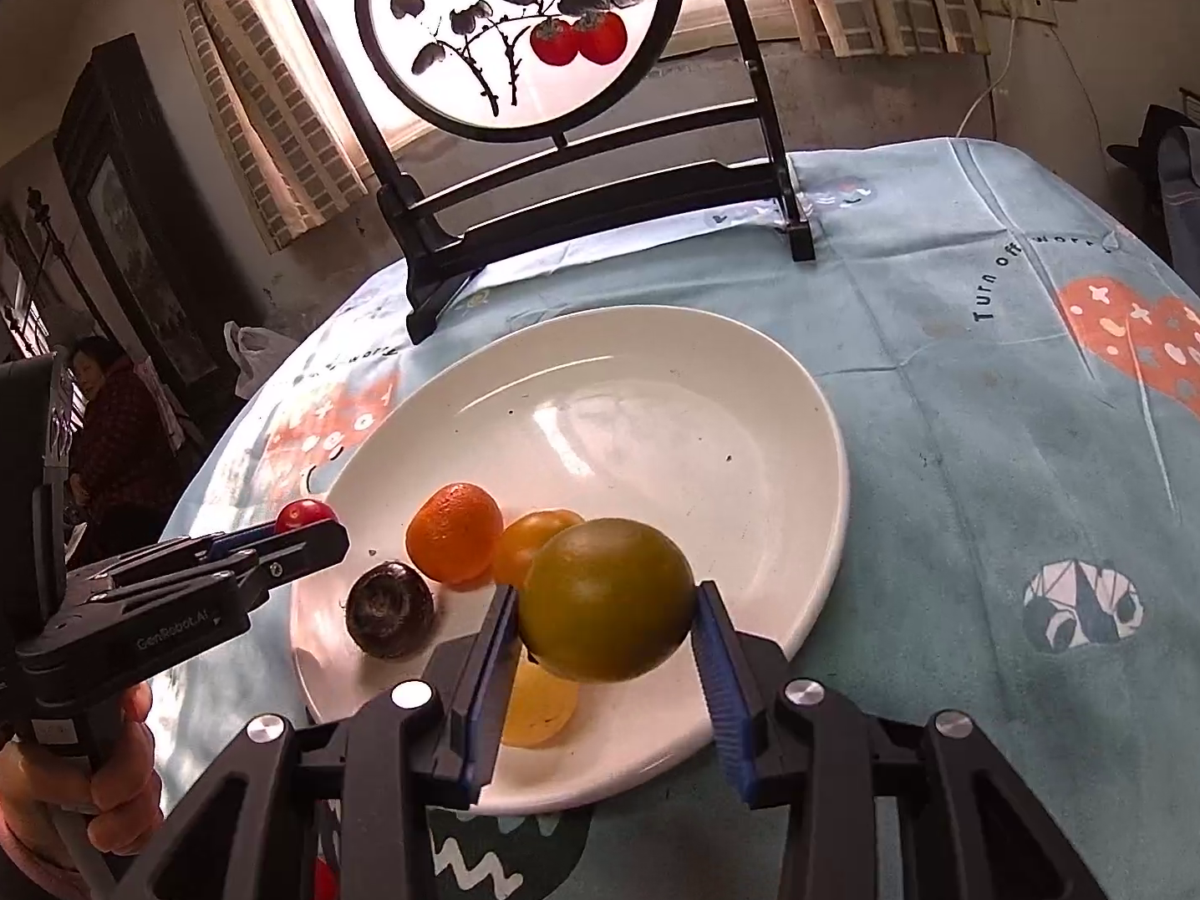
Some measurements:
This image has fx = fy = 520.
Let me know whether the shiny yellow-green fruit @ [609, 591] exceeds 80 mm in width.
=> no
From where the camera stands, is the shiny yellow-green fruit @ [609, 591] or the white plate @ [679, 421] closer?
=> shiny yellow-green fruit
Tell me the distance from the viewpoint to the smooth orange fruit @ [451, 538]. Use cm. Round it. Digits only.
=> 20
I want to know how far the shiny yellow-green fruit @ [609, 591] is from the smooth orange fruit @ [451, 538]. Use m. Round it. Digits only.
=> 0.12
